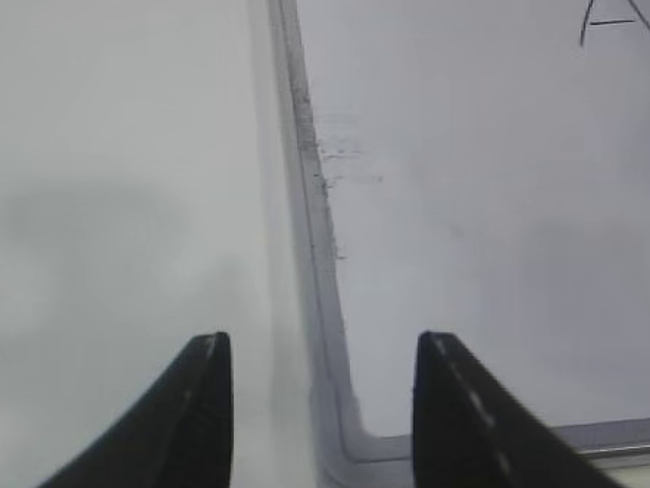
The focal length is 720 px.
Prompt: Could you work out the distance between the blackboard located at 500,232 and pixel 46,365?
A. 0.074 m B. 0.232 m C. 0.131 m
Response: B. 0.232 m

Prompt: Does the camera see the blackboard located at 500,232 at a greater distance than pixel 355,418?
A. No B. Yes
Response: B. Yes

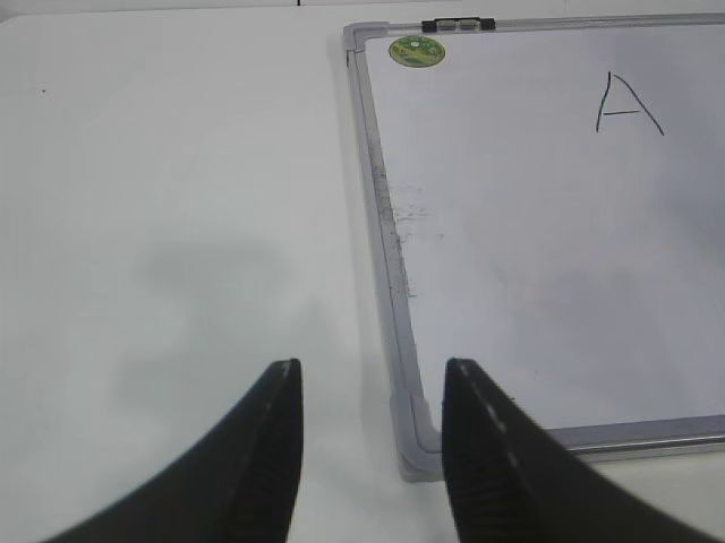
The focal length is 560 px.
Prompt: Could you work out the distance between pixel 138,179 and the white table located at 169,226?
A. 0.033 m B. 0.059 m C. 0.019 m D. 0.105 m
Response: B. 0.059 m

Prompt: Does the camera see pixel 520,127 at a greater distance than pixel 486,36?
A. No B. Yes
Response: A. No

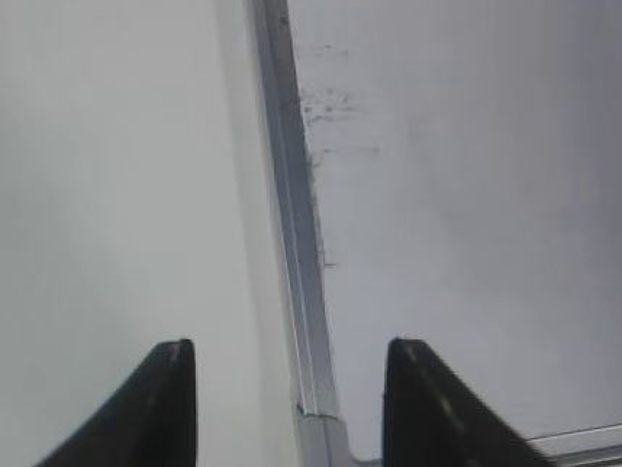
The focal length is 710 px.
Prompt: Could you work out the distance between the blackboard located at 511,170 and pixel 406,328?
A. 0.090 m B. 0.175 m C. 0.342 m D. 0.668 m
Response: A. 0.090 m

